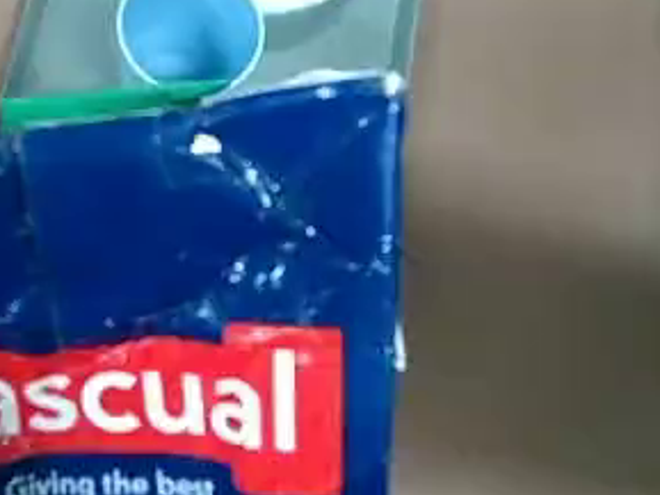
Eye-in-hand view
<question>Can you tell if the spot at (626, 153) is closer to the camera than the blue milk carton located at (106, 393)? Yes or no?</question>
<answer>no</answer>
<question>Can you tell if the spot at (640, 279) is closer to the camera than the spot at (156, 122)? Yes or no?</question>
<answer>no</answer>
<question>how far away is the spot at (382, 149) from the camera in this shot</question>
<answer>8.2cm</answer>
